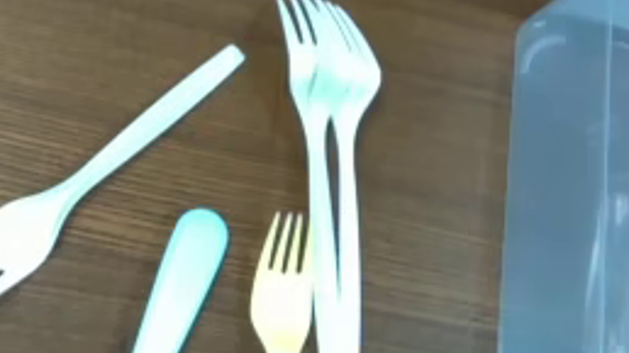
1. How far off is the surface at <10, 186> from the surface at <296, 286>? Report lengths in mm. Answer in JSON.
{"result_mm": 121}
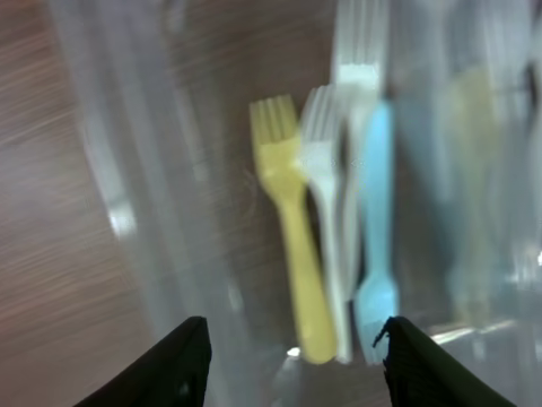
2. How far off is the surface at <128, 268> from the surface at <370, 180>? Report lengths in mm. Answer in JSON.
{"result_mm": 155}
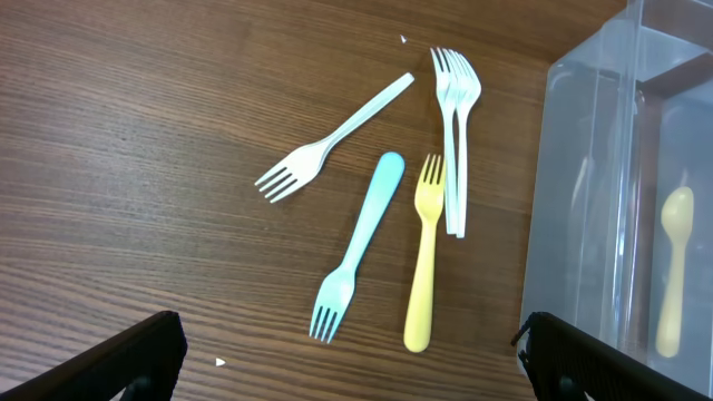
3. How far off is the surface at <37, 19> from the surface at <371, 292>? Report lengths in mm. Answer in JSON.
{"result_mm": 322}
